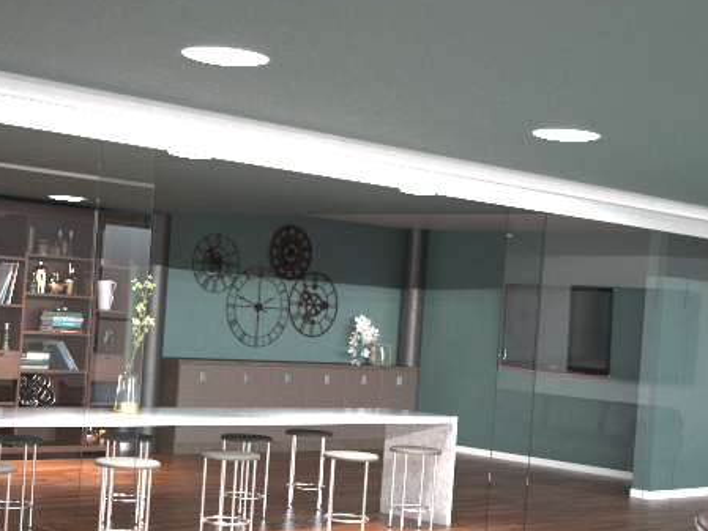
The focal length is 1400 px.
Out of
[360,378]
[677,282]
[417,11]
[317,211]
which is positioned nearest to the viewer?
[417,11]

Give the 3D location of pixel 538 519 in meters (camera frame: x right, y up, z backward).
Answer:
(0.92, -1.26, -6.85)

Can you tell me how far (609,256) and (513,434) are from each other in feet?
3.71

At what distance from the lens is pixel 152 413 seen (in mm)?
7622

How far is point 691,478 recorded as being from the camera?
7.78 metres

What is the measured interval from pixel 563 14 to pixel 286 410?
18.3ft

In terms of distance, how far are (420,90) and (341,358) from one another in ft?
31.4

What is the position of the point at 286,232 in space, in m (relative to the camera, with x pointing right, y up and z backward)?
(-0.64, 0.31, -13.36)

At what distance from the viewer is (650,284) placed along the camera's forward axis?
7452 mm

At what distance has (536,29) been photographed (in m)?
3.38

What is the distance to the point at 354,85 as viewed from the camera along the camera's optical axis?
4433 mm

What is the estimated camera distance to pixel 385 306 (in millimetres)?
14295

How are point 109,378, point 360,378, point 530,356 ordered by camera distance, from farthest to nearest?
point 360,378, point 530,356, point 109,378

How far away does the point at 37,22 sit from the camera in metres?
3.80

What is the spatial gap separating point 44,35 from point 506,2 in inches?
58.0

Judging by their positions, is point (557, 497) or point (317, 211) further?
point (317, 211)

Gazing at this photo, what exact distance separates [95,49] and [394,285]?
10.3 metres

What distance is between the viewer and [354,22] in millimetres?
3478

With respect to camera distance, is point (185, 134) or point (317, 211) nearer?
point (185, 134)

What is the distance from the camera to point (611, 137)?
5165 millimetres

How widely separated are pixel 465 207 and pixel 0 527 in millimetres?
4571

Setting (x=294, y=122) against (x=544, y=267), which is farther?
(x=544, y=267)

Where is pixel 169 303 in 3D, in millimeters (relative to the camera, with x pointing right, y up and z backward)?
(-1627, -339, -12460)
